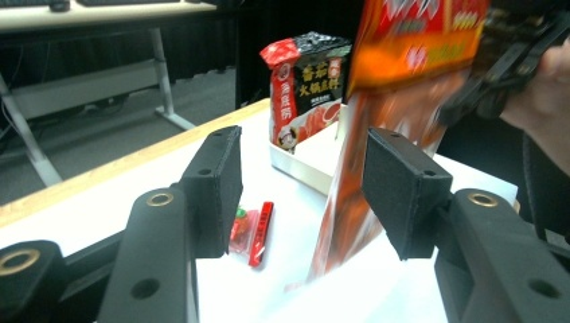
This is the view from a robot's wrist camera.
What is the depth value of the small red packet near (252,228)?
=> The camera sees the small red packet near (252,228) at a depth of 37.8 cm.
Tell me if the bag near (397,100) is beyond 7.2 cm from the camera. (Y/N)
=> Y.
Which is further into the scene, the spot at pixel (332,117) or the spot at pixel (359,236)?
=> Of the spot at pixel (332,117) and the spot at pixel (359,236), the more remote from the camera is the spot at pixel (332,117).
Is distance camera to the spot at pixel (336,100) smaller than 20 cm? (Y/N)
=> N.
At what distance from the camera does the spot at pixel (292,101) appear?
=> The spot at pixel (292,101) lies at roughly 46.0 cm from the camera.
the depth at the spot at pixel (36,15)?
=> The spot at pixel (36,15) sits 98.7 cm from the camera.
